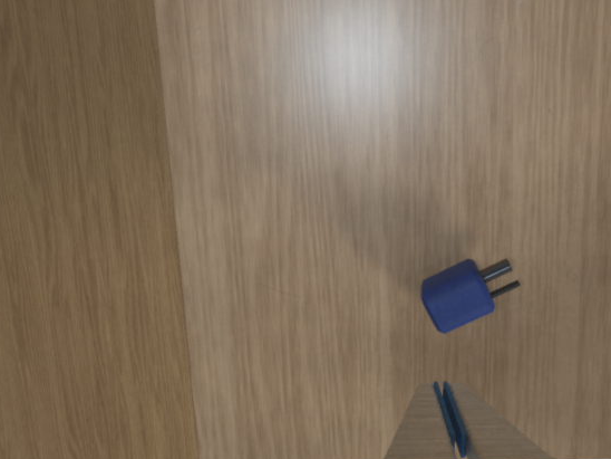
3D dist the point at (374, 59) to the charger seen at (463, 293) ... 128 mm.
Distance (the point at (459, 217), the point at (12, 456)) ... 1433 mm.
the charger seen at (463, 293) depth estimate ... 294 mm.
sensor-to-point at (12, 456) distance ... 1418 mm.
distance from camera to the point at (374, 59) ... 317 mm.
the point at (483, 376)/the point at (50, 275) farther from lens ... The point at (50, 275).
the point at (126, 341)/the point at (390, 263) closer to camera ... The point at (390, 263).
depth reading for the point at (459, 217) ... 323 mm.
